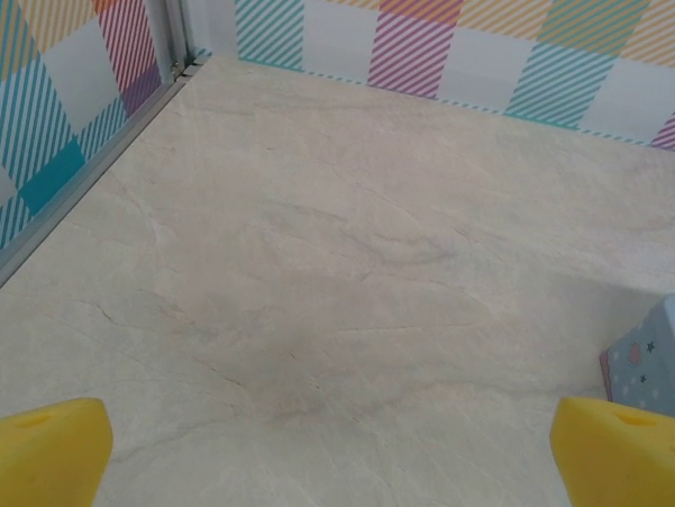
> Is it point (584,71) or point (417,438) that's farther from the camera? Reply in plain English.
The farther one is point (584,71).
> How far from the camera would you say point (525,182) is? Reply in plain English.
45.0 centimetres.
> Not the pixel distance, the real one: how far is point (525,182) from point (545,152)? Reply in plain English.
Around 6.5 centimetres.
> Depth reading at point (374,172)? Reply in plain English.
It's about 43.8 centimetres away.
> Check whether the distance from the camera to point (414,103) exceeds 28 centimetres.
Yes
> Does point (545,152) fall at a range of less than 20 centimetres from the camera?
No
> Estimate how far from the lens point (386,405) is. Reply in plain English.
29.0 centimetres or so.
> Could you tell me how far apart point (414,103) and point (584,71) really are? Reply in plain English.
Somewhere around 18.7 centimetres.
